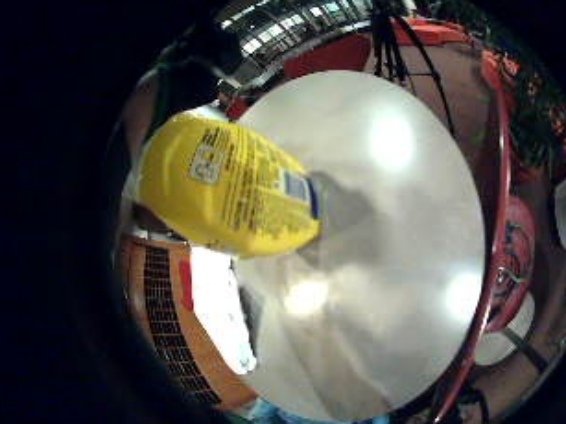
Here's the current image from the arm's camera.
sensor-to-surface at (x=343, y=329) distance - 10.6 centimetres
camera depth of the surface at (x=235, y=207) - 8.0 centimetres
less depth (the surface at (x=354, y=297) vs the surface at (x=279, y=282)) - the surface at (x=354, y=297)
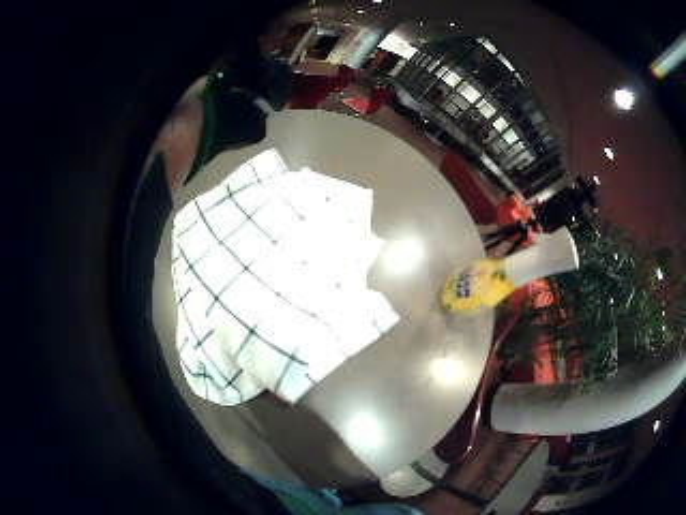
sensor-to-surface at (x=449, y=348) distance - 28.4 centimetres
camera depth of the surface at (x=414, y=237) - 34.6 centimetres
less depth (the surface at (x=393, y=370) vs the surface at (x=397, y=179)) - the surface at (x=393, y=370)
